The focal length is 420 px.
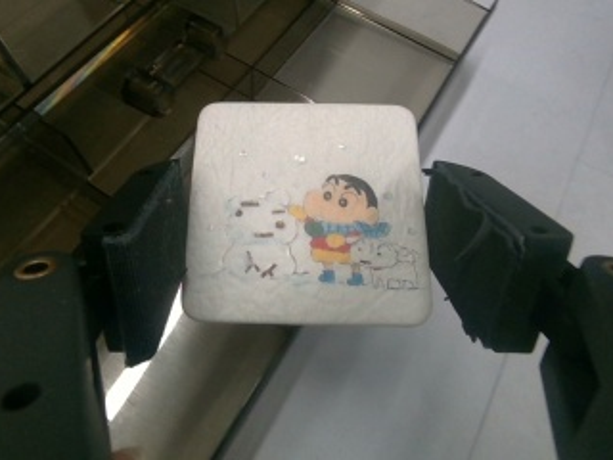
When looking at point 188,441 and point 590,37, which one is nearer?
point 188,441

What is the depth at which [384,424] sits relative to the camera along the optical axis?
12.8 cm

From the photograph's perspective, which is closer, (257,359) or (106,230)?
(106,230)

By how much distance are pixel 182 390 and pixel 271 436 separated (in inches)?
1.19

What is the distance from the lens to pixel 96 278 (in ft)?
0.229

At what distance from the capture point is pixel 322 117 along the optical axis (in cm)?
10.0

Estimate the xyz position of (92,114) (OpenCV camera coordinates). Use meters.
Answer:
(-0.055, -0.030, 0.103)

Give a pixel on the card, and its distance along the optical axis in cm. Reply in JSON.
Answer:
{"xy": [309, 225], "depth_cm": 9.2}

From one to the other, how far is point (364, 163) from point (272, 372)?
7.3 centimetres

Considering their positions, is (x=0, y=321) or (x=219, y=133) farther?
(x=219, y=133)

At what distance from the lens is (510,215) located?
80 millimetres

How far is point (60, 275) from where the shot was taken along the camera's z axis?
0.067 metres

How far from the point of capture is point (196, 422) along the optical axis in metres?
0.122

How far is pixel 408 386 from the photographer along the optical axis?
13.3 cm

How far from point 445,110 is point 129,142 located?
0.132m

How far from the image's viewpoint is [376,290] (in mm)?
89

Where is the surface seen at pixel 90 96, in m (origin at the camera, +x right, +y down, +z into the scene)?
(-0.054, -0.034, 0.101)

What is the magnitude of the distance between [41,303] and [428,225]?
3.21 inches
